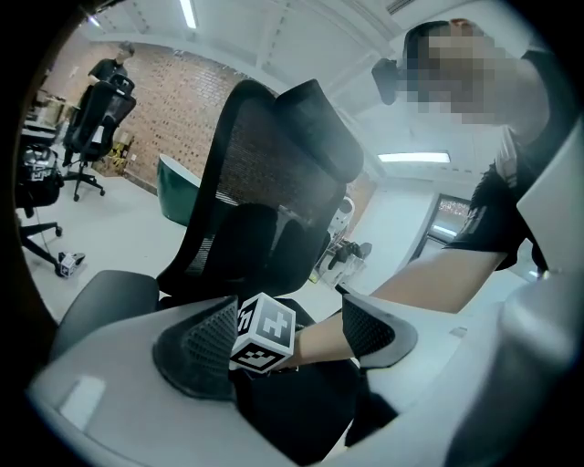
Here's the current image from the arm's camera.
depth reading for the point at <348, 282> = 2.7 meters.
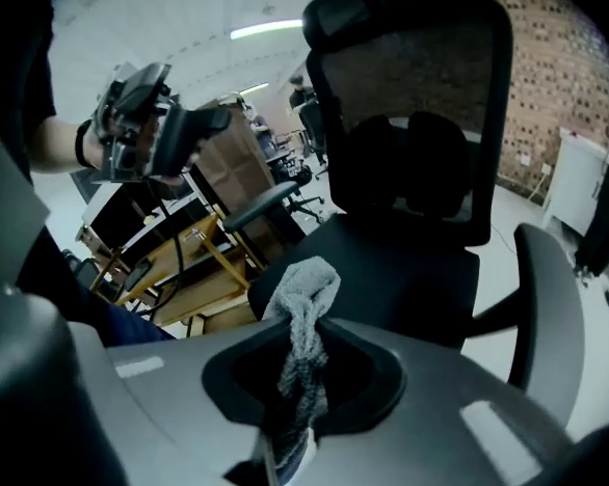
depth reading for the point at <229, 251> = 0.8 meters.
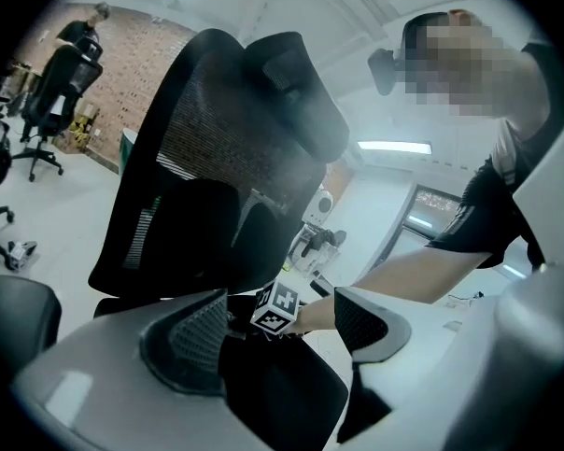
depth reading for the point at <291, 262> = 2.7 meters.
